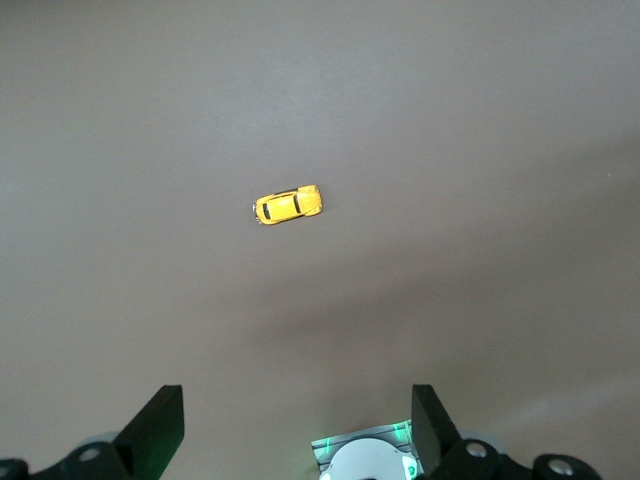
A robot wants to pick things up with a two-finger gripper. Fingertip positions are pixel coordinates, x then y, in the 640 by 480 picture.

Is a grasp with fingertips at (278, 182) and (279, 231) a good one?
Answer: Yes

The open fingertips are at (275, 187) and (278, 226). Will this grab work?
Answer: Yes

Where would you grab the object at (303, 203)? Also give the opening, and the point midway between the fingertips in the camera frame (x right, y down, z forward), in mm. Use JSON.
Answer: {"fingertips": [[283, 185], [293, 223]], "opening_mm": 62, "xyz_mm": [-57, -65, 629]}

